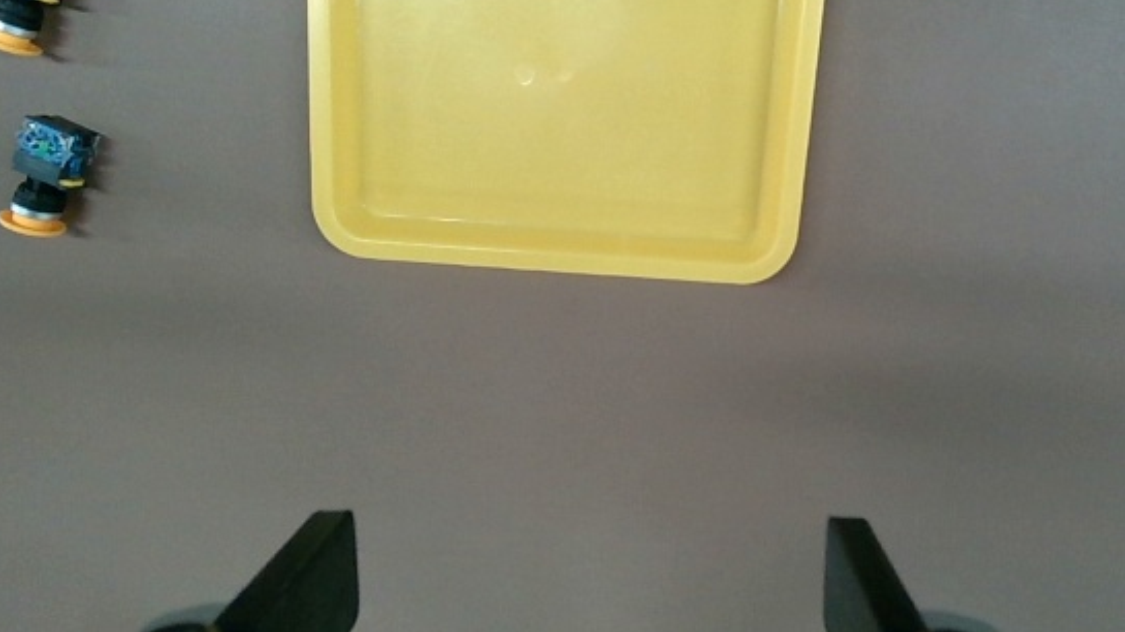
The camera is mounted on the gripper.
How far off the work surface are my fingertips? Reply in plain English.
To bring its tips level with the work surface, the hand must descend 41.7 centimetres.
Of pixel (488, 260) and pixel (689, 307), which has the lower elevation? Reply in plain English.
Of pixel (488, 260) and pixel (689, 307), pixel (689, 307) is lower.
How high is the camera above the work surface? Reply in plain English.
The lens's height over the work surface is 56.5 centimetres.
